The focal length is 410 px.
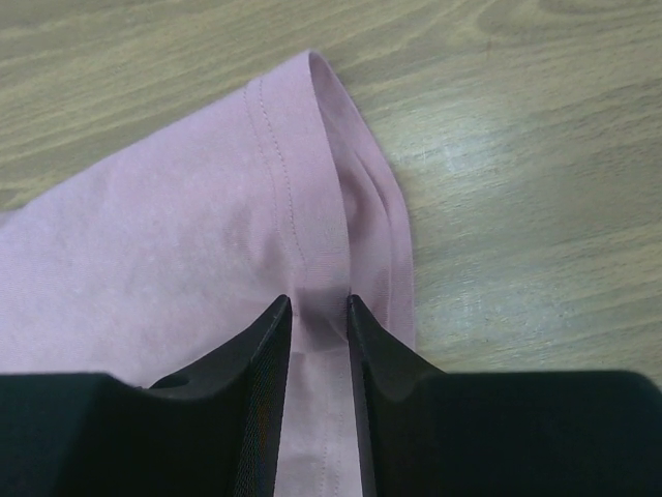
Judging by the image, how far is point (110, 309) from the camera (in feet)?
0.550

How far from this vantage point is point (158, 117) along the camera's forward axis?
6.51 inches

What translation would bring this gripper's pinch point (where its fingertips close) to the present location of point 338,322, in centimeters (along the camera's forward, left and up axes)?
(0.6, -0.8, -0.8)

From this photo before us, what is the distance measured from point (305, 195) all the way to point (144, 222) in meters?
0.067

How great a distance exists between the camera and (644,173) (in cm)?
14.9

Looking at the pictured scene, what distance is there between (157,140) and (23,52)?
2.85 inches

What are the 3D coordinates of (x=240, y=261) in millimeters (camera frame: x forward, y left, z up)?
(156, 36, -4)

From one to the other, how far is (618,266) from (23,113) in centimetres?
25.1

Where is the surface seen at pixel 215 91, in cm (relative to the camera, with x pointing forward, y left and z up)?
(16.2, 4.7, 6.4)

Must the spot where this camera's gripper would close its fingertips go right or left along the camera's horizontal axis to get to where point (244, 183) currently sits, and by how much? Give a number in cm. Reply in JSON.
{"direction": "left", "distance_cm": 2.7}

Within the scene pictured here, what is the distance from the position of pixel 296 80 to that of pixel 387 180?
4.9 cm

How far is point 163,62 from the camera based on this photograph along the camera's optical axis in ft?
0.532

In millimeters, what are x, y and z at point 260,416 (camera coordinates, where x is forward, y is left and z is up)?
(89, 16, -37)

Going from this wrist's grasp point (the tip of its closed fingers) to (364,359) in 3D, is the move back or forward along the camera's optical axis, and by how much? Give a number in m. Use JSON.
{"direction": "back", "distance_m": 0.061}

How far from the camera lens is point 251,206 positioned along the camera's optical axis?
0.152 meters

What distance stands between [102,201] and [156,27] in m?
0.073

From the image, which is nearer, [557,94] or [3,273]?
[557,94]

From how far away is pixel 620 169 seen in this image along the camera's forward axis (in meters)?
0.149

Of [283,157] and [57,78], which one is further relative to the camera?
[57,78]

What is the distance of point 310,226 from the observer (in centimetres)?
14.7

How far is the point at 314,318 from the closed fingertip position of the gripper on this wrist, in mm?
8

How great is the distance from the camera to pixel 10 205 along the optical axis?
17.8 centimetres

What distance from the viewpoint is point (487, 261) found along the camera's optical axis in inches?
6.25

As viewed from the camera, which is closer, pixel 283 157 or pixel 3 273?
pixel 283 157

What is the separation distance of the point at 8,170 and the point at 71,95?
0.045 meters
